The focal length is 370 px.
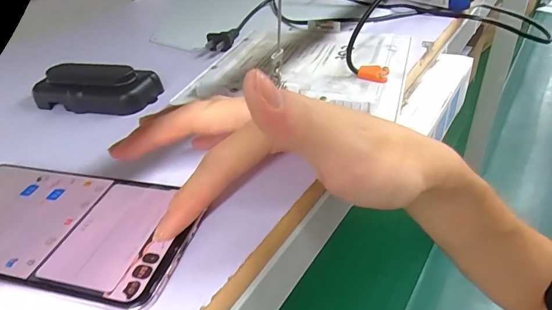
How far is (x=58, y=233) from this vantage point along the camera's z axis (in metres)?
0.193

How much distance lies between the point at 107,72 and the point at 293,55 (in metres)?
0.162

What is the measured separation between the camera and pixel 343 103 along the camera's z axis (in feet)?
0.858

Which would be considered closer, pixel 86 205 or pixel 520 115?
pixel 86 205

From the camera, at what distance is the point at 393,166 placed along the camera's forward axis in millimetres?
166

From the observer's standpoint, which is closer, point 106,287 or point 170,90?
point 106,287

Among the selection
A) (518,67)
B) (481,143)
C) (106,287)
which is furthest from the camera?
(518,67)

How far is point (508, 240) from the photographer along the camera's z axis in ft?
0.867

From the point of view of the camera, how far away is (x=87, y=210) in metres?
0.205

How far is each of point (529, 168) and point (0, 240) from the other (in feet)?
4.073

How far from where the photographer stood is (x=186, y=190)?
0.174 meters

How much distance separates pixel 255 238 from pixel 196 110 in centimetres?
7.2

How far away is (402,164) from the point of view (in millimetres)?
172

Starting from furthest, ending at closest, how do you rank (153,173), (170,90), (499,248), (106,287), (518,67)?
(518,67)
(170,90)
(499,248)
(153,173)
(106,287)

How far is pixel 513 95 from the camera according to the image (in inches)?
53.70

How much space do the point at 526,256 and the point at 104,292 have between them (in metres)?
0.296

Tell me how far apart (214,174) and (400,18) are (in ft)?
1.139

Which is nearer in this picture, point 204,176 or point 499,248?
point 204,176

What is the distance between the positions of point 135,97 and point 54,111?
0.077 m

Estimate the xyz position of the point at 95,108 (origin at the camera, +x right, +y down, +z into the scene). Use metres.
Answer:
(-0.148, -0.038, 0.305)

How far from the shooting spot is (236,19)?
0.895m

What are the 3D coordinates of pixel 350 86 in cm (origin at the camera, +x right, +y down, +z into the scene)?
(5.6, -5.1, 27.8)

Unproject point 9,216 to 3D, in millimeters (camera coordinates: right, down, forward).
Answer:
(-149, 34, 207)
